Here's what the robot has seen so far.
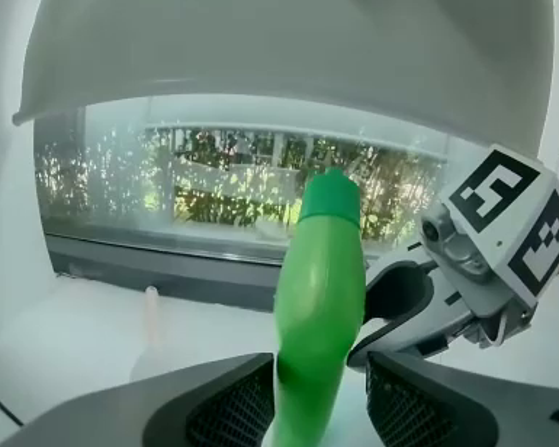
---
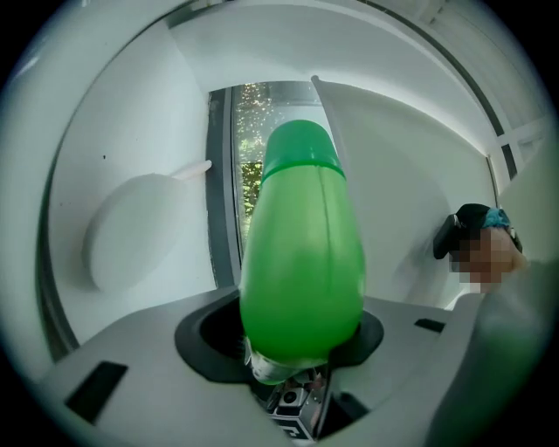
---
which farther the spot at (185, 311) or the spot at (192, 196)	The spot at (192, 196).
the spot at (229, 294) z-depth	8 centimeters.
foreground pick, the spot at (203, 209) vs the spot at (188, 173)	The spot at (188, 173).
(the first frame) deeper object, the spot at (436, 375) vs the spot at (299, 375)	The spot at (299, 375).
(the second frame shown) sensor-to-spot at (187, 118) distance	21 centimeters.
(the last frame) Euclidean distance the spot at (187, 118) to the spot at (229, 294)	36 centimeters.
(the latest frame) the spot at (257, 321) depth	6 centimeters.
